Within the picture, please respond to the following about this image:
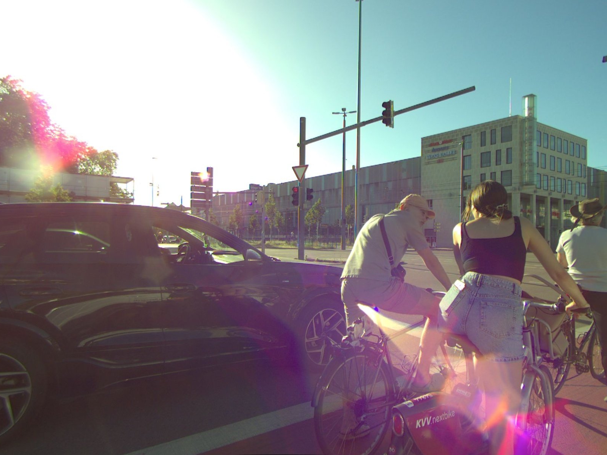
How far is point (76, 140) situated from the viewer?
62.9 meters

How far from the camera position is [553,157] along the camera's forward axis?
70106 mm

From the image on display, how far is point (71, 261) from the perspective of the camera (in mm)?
2683

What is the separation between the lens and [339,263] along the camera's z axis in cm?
262

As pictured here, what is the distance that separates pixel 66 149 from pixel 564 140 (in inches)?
3335

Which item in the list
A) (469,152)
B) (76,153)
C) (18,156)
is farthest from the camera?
(469,152)

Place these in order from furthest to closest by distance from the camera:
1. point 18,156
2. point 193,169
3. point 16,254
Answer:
point 18,156, point 193,169, point 16,254

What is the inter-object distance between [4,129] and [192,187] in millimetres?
33373

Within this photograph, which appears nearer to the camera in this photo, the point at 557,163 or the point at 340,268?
the point at 340,268

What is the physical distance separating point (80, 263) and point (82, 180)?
156 feet

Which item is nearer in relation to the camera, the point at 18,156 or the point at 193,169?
the point at 193,169

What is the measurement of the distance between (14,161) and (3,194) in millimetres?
8742

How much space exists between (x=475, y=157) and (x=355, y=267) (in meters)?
72.0

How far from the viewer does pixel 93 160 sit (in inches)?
2417

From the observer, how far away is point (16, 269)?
8.15 feet

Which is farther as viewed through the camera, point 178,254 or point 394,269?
point 178,254

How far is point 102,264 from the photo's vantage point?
283 centimetres

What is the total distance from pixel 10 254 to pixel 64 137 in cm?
5843

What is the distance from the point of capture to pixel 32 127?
4532cm

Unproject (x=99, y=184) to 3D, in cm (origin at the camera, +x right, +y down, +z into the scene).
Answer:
(-2451, -491, 4358)

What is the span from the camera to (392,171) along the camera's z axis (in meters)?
80.7

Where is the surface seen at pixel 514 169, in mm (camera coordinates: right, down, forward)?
(33899, -8964, 62134)

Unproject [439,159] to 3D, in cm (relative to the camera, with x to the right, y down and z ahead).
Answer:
(2563, -1239, 7231)
